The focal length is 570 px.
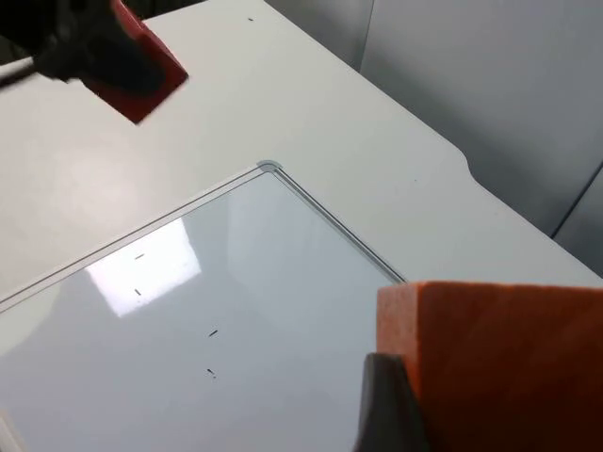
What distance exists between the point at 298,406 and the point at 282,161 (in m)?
0.32

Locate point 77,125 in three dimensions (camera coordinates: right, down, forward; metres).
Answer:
(-0.274, -0.144, 0.713)

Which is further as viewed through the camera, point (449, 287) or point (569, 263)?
point (569, 263)

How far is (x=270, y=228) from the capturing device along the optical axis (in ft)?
2.11

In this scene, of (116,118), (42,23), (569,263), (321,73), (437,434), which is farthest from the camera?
(321,73)

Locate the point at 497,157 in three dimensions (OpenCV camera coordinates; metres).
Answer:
(0.267, -0.115, 0.783)

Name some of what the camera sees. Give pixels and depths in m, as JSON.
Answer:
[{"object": "orange cube", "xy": [499, 357], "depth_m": 0.097}]

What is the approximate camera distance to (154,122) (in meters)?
0.73

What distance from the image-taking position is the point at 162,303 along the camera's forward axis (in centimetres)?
56.7

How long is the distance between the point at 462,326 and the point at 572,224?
71.1 cm

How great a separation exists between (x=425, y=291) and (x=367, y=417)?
0.02 meters

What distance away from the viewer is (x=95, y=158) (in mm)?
683

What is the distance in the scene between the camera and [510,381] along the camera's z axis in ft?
0.32

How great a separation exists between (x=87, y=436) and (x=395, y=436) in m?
0.46

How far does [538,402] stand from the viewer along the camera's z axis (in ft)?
0.32

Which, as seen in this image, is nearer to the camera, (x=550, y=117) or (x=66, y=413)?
(x=66, y=413)

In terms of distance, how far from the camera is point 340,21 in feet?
2.98

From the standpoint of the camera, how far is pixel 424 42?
2.613 feet
